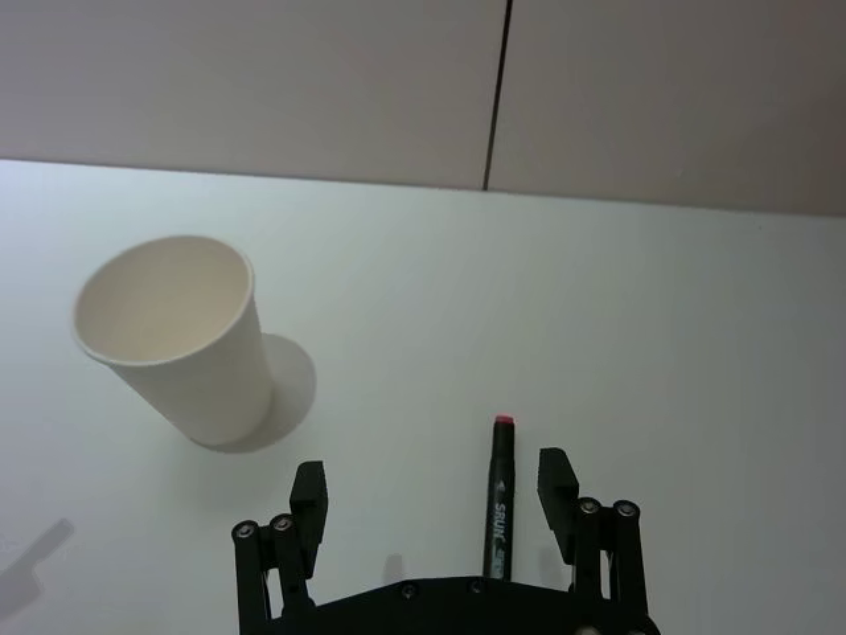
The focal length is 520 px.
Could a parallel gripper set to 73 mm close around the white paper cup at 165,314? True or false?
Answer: false
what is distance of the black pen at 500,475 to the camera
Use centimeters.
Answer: 31.1 cm
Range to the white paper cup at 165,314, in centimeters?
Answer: 31.4 cm
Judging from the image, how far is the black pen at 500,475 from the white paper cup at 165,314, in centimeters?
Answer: 22.4 cm
